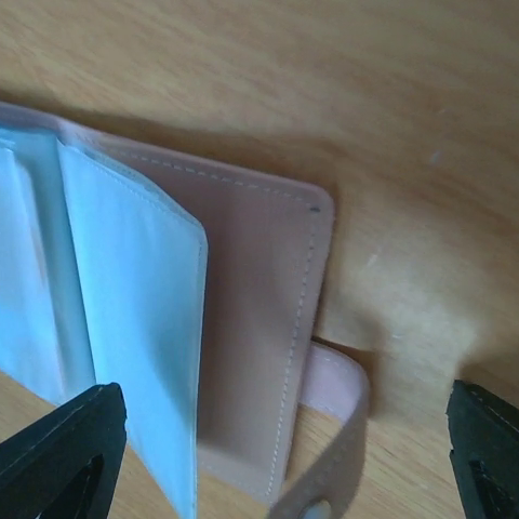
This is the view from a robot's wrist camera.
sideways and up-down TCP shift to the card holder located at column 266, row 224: Left 5 millimeters, then up 36 millimeters
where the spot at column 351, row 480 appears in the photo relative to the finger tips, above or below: Below
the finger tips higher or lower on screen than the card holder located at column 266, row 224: Lower
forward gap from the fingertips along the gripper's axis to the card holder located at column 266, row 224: 19 millimeters
